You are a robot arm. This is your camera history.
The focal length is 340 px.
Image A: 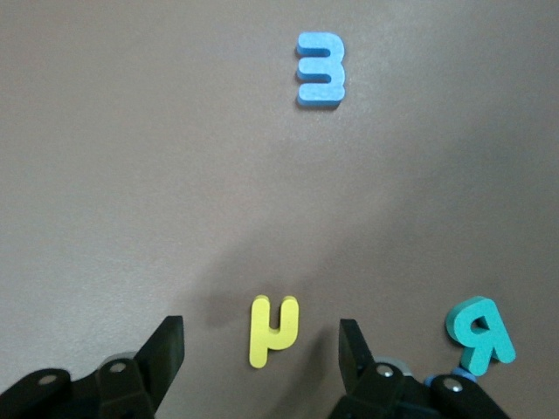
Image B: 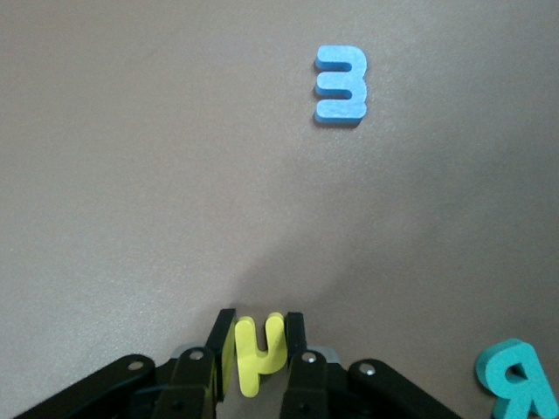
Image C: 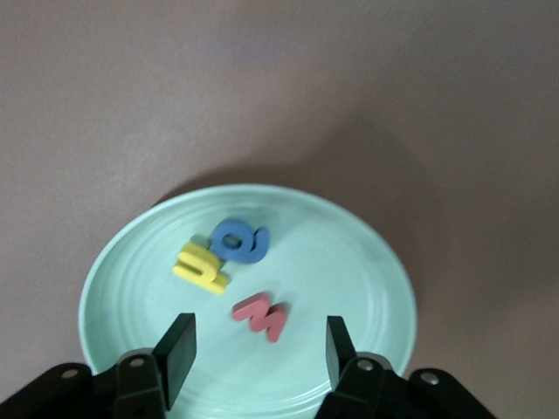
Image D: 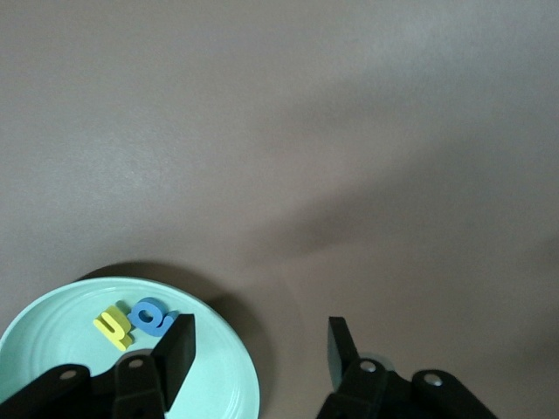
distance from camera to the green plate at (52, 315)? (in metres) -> 0.256 metres
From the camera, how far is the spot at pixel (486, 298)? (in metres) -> 0.273 metres
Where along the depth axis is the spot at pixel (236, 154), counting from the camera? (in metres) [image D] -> 0.242 metres
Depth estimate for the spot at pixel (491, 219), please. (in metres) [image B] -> 0.162 metres
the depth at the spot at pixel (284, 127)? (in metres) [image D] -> 0.239 metres
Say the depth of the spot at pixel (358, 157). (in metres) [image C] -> 0.191 metres
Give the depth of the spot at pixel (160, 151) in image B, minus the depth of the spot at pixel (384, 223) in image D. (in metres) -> -0.089 metres
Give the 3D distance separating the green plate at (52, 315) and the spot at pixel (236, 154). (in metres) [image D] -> 0.187 metres
